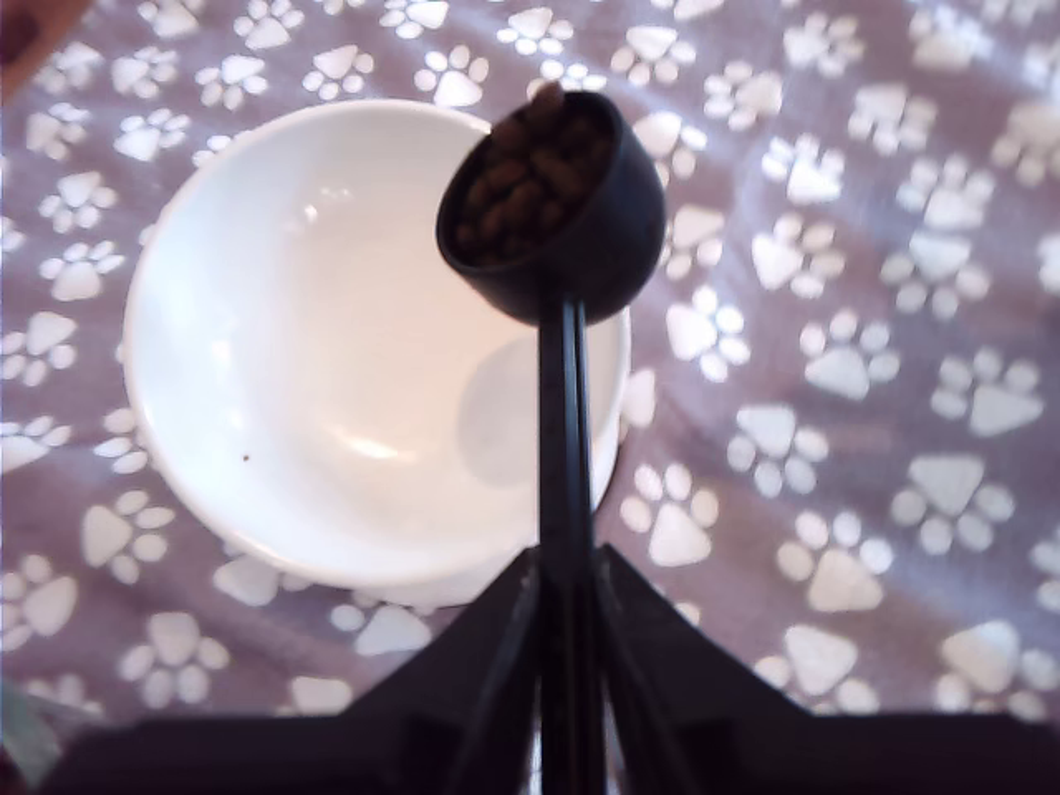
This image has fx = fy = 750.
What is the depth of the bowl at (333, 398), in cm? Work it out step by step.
Real size ~ 12.9 cm
Edges: (330, 105), (330, 583)
Size in pixels = 583 - 105 = 478 px
Distance from the camera = focal length * real size / size in pixels = 750 * 12.9 / 478 = 20.2 cm
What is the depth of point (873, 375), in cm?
25.3
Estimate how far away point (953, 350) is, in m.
0.253
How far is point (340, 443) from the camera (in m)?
0.219
